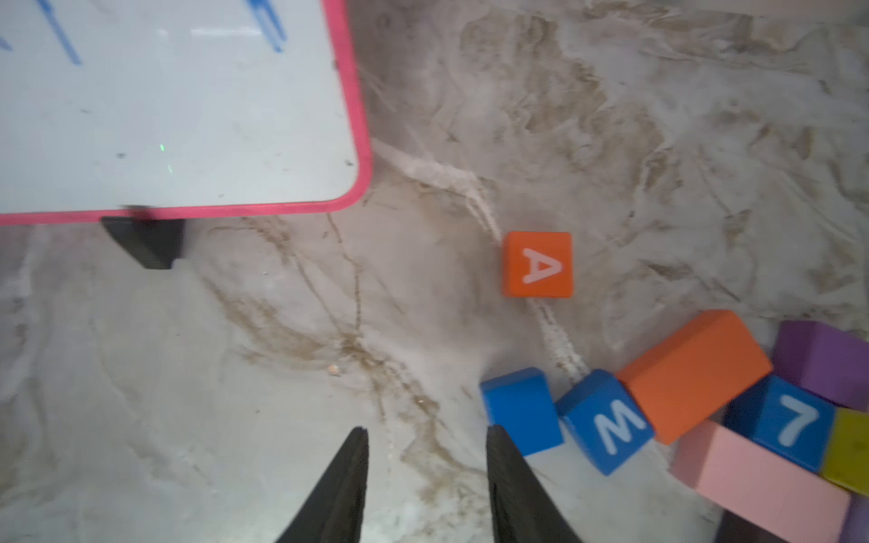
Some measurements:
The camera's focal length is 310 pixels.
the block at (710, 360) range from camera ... 13.7 centimetres
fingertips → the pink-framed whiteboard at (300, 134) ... 11.1 centimetres
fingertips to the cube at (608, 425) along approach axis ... 2.9 centimetres
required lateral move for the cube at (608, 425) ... Right
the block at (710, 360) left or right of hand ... Right
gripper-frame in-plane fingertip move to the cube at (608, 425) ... 7.8 centimetres to the right and 2.9 centimetres down
